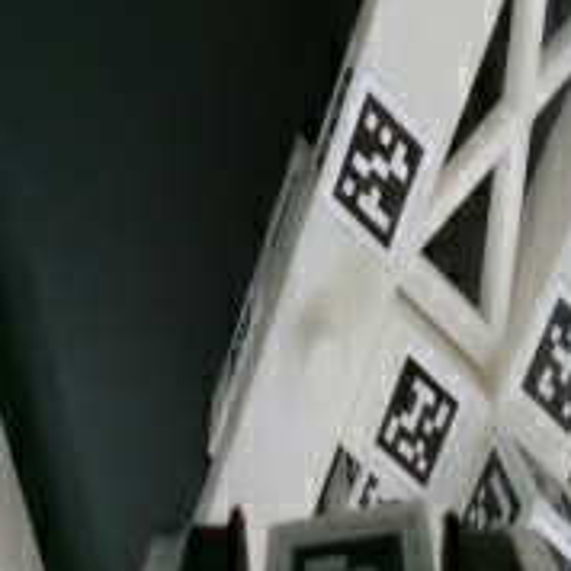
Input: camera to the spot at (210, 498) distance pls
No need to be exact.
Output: 16 centimetres
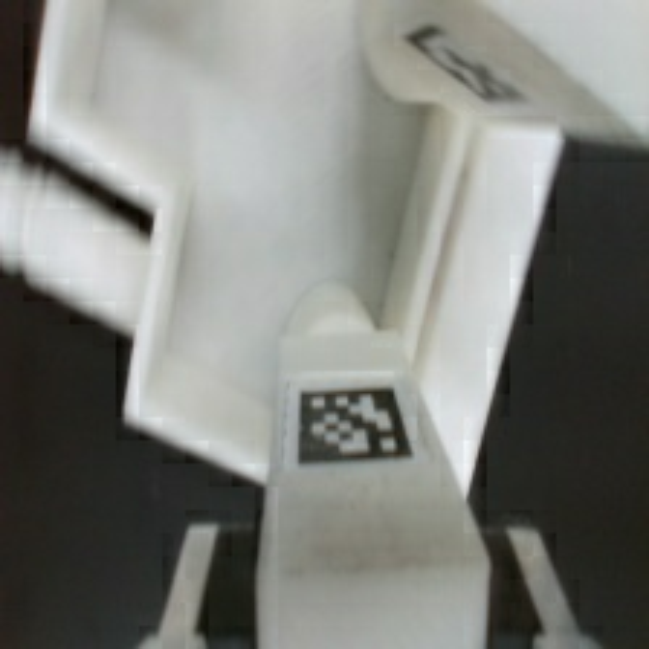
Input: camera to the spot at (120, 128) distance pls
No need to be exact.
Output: 13 centimetres
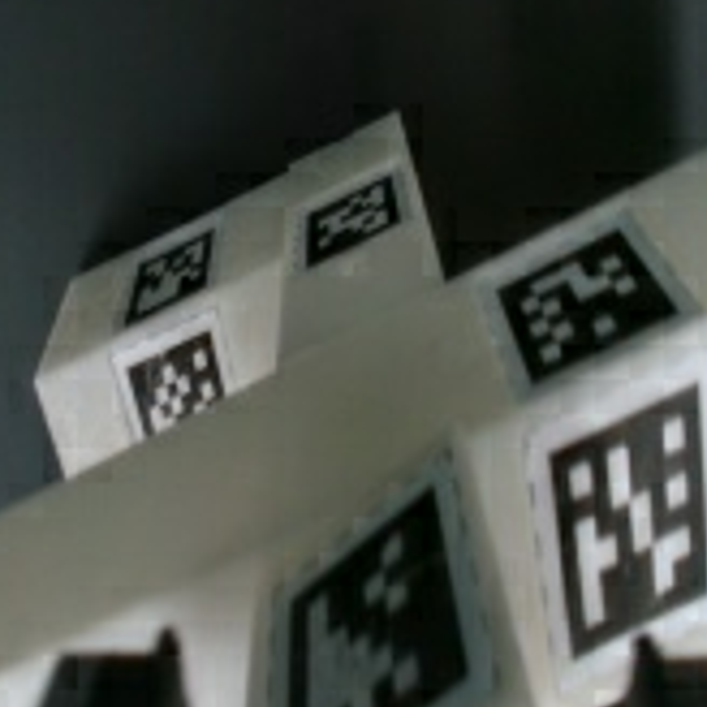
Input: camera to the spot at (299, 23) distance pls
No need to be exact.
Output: 17 centimetres
